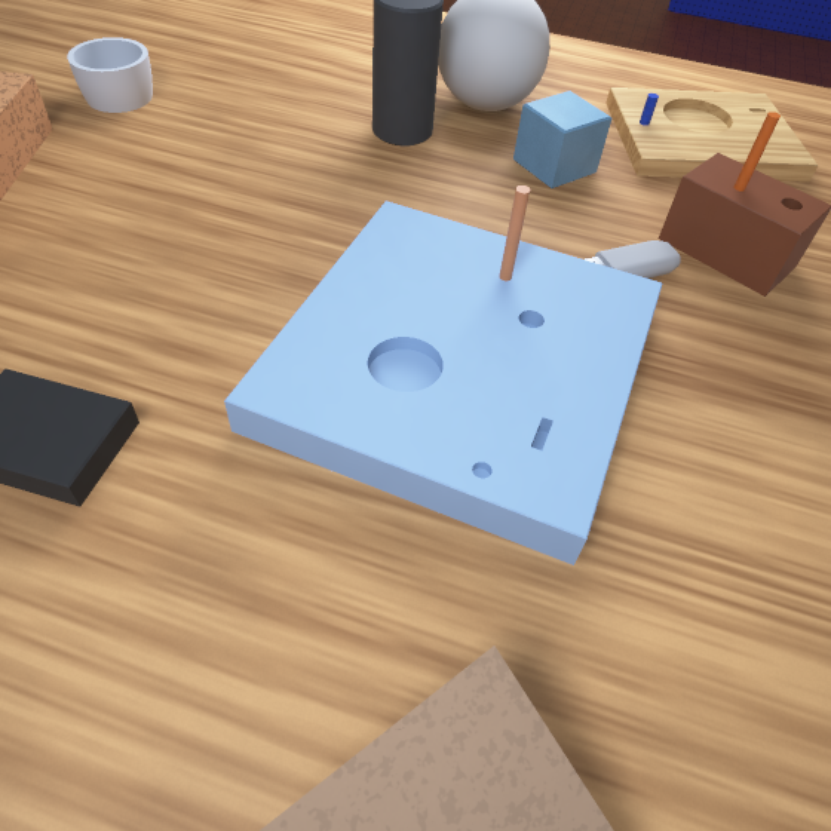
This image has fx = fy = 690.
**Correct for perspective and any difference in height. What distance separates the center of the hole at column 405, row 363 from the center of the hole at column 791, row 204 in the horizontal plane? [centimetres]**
~20.0 cm

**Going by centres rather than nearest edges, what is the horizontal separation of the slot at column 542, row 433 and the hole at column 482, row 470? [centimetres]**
~2.8 cm

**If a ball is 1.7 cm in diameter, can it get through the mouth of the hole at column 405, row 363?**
Yes

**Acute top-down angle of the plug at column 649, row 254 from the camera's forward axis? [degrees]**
~65 deg

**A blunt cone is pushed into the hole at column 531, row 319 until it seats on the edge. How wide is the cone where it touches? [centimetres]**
~1.1 cm

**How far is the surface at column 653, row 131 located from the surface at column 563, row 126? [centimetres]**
~8.3 cm

